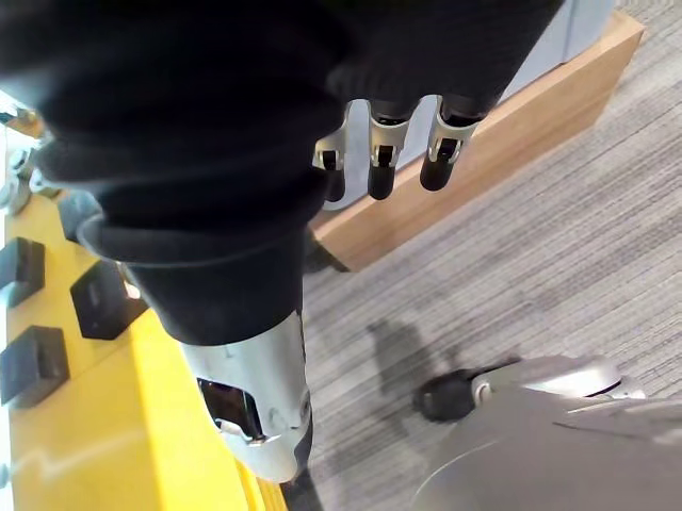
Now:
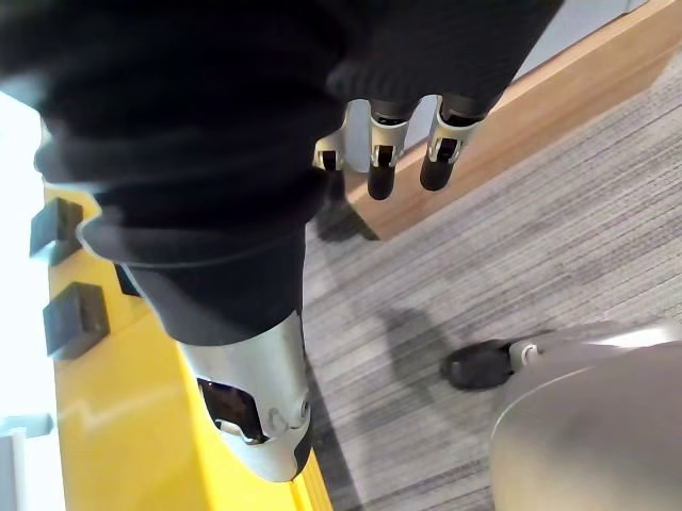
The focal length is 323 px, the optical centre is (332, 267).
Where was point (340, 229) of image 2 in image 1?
[312, 261]
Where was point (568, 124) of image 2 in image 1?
[519, 161]
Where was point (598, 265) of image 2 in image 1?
[555, 293]
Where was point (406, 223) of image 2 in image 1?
[374, 255]
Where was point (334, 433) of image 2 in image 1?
[308, 474]
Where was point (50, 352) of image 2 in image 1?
[5, 401]
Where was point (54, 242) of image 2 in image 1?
[13, 283]
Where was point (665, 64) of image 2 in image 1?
[605, 104]
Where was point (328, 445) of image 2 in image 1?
[302, 488]
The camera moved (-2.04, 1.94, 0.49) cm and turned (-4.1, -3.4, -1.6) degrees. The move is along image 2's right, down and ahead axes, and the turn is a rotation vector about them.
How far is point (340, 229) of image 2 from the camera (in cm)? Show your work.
In image 1: (312, 261)
Lens distortion: small
With the camera's turn undone = (312, 261) rotated by (4.1, 3.4, 1.6) degrees = (332, 238)
Parallax in y = 238 − 229 = 9 px, too small to triangulate
Depth by eye ≈ 70.9 cm
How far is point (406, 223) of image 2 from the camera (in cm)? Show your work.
In image 1: (374, 255)
Lens distortion: small
With the camera's turn undone = (374, 255) rotated by (4.1, 3.4, 1.6) degrees = (395, 233)
Parallax in x = 395 − 406 = -11 px
Pixels from centre = 395 − 332 = 63 px
Depth = (focal length × move right − pixels from centre × move ahead) / parallax = (323 × (-2.04) − 63 × 0.49) / (-11) = (-658.92 − 30.87) / (-11) = -689.79 / (-11) = 62.7 cm
